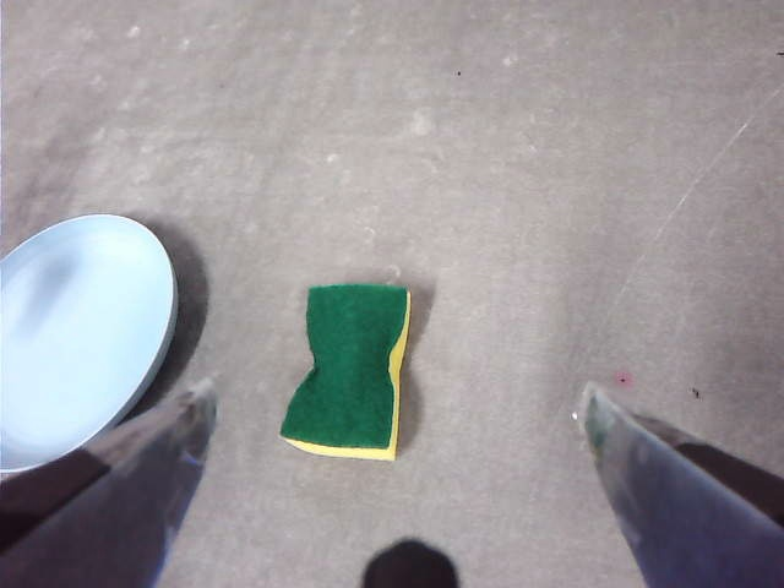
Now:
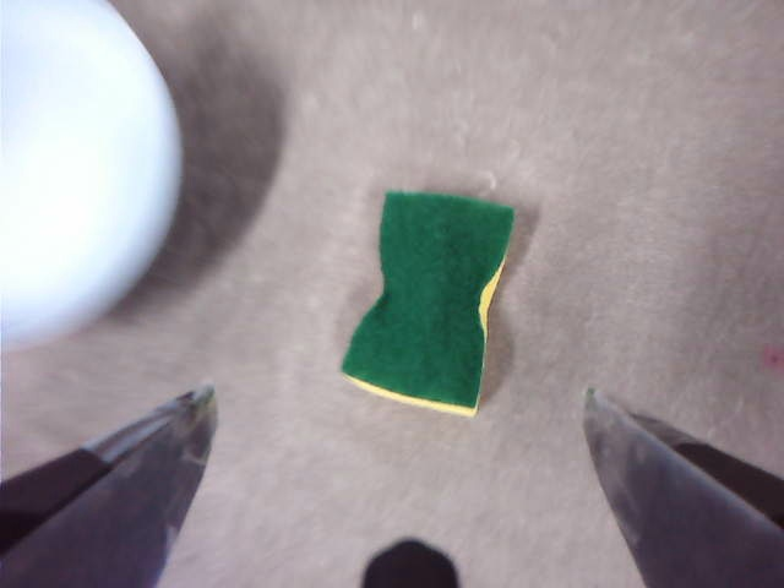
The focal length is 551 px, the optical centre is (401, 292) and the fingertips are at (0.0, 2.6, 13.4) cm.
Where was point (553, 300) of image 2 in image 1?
[451, 357]
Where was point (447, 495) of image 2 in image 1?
[380, 532]
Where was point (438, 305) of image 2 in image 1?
[353, 369]
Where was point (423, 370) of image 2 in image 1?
[344, 422]
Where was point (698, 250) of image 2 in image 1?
[555, 304]
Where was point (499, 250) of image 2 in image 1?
[398, 321]
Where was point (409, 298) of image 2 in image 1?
[331, 367]
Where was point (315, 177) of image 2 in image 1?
[259, 286]
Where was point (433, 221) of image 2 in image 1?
[344, 305]
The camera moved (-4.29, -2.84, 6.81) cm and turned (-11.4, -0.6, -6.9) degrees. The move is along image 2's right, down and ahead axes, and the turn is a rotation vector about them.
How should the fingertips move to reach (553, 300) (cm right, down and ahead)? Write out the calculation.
Same point in image 1: (451, 357)
Lens distortion: small
Corrected for the turn = (451, 357) rotated by (11.4, 0.6, 6.9) degrees = (455, 253)
Disparity in x = 455 - 553 = -98 px
Pixels from centre = 455 - 401 = 54 px
Depth = (focal length × move right - pixels from centre × move ahead) / disparity = (551 × (-4.29) - 54 × 6.81) / (-98) = (-2363.79 - 367.74) / (-98) = -2731.53 / (-98) = 27.9 cm
Right of the camera = (x - centre x) × depth / focal length = (553 - 401) × 27.9 / 551 = 7.7 cm
Down from the camera = (y - centre y) × depth / focal length = (300 - 292) × 27.9 / 551 = 0.4 cm
From the fingertips = (right, down, depth) - fingertips = (7.7, 0.4, 27.9) - (0.0, 2.6, 13.4) = (7.7, -2.2, 14.5) cm
Between the fingers? no
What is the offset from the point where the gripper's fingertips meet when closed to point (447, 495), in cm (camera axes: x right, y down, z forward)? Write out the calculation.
Same point in image 1: (380, 532)
Lens distortion: small
Corrected for the turn = (380, 532) rotated by (11.4, 0.6, 6.9) degrees = (366, 407)
Disparity in y = 407 - 495 = -88 px
Pixels from centre = 407 - 292 = 115 px
Depth = (focal length × move down - pixels from centre × move ahead) / disparity = (551 × (-2.84) - 115 × 6.81) / (-88) = (-1564.84 - 783.15) / (-88) = -2347.99 / (-88) = 26.7 cm
Right of the camera = (x - centre x) × depth / focal length = (447 - 401) × 26.7 / 551 = 2.2 cm
Down from the camera = (y - centre y) × depth / focal length = (495 - 292) × 26.7 / 551 = 9.8 cm
From the fingertips = (right, down, depth) - fingertips = (2.2, 9.8, 26.7) - (0.0, 2.6, 13.4) = (2.2, 7.2, 13.3) cm
Between the fingers? no
